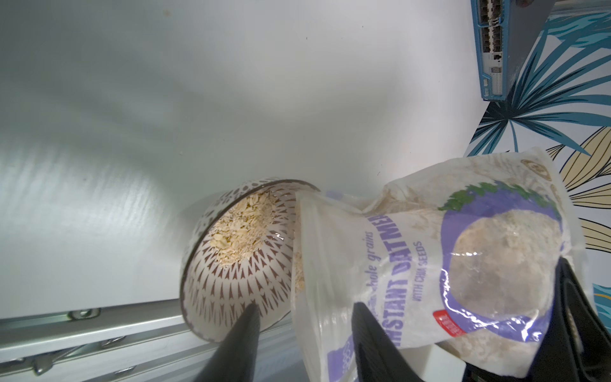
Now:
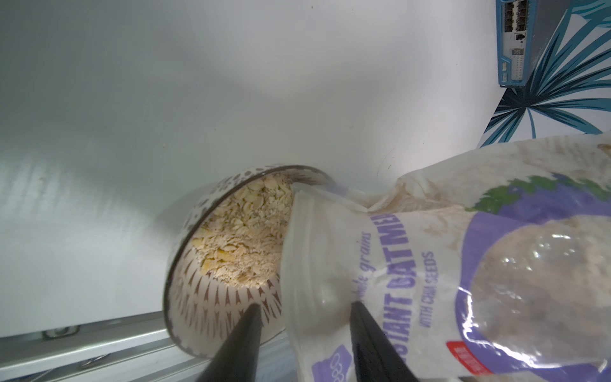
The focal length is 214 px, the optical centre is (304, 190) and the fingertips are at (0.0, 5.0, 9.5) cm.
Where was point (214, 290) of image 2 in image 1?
[219, 286]
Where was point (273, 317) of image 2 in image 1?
[271, 309]
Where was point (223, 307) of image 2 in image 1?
[227, 300]
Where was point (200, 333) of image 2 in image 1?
[208, 322]
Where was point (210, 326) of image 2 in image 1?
[217, 316]
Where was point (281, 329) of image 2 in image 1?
[278, 319]
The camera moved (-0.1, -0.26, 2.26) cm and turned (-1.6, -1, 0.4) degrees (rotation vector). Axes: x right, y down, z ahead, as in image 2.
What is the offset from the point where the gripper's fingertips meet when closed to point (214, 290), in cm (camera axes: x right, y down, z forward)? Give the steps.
Match in image 1: (219, 286)
Lens distortion: small
With the camera's turn undone = (219, 286) rotated by (1.6, 1, -0.4) degrees = (225, 279)
Parallax in x = 225 − 214 = 11 px
Pixels from centre = 225 − 304 = -79 px
Depth = (focal length × move right − pixels from centre × move ahead) ÷ parallax = (214 × (-0.1) − (-79) × 2.26) ÷ 11 = (-21.4 − (-178.54)) ÷ 11 = 157.14 ÷ 11 = 14.3 cm
Right of the camera ≈ -6.1 cm
Down from the camera ≈ 6.3 cm
From the fingertips = (right, down, depth) − fingertips = (-6.1, 6.3, 14.3) − (0.0, 5.0, 9.5) = (-6.1, 1.3, 4.8) cm
Between the fingers? no
